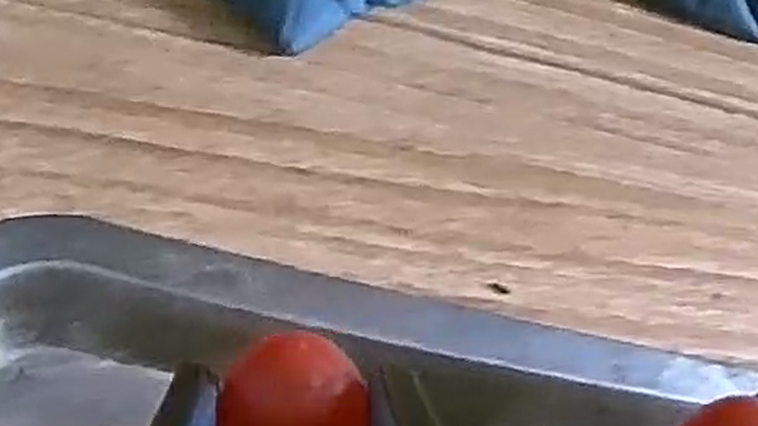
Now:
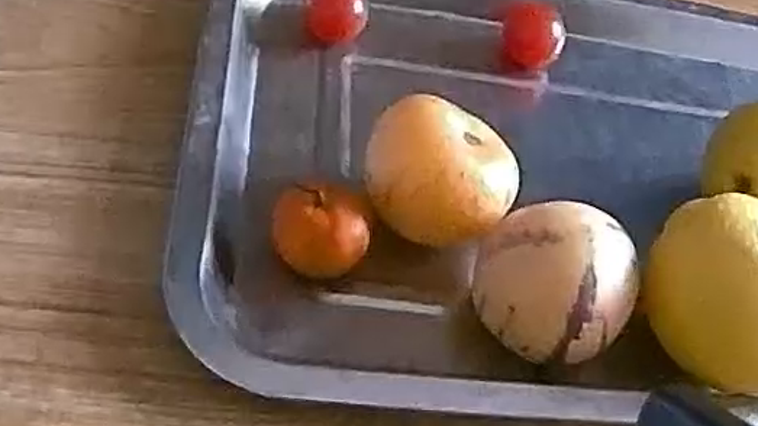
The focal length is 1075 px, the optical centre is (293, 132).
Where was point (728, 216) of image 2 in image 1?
out of view
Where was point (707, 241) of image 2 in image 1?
out of view
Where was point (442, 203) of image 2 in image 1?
out of view
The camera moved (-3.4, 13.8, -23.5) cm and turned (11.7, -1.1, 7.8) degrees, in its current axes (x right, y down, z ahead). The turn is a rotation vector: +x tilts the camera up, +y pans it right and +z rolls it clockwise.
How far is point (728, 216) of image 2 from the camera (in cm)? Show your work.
In image 1: out of view, so can't triangulate
Depth by eye ≈ 29.8 cm
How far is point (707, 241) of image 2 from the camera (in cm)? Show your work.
In image 1: out of view, so can't triangulate
Depth by eye ≈ 29.6 cm
